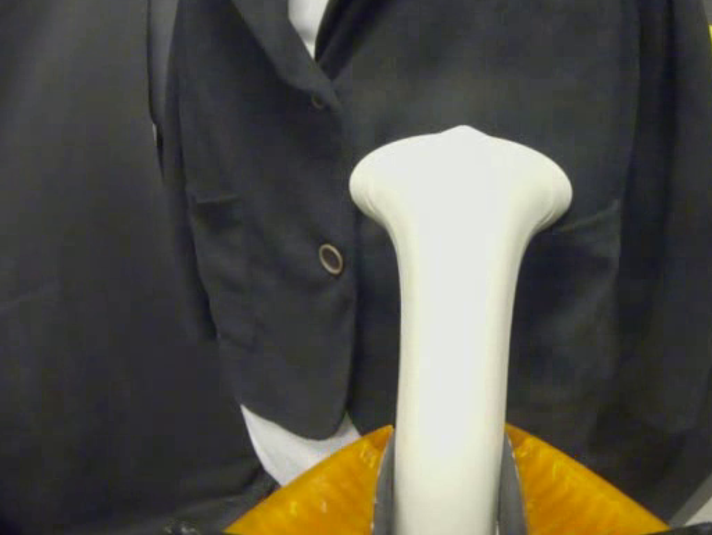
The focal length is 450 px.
how about the spot at pixel (154, 477), is it farther than 400 mm from the camera
Return a boolean.
Answer:
true
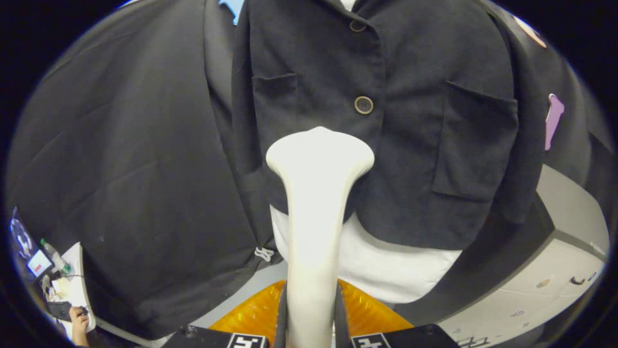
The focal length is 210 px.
how about the black short jacket at pixel (385, 112), is it farther than 400 mm from the camera
Return a boolean.
Answer:
false
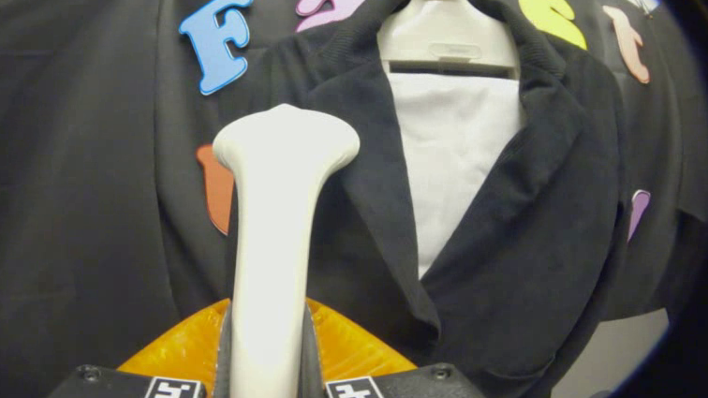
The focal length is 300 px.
how about the garment steamer at pixel (276, 253), is it farther than 70 mm from the camera
Return a boolean.
Answer:
true
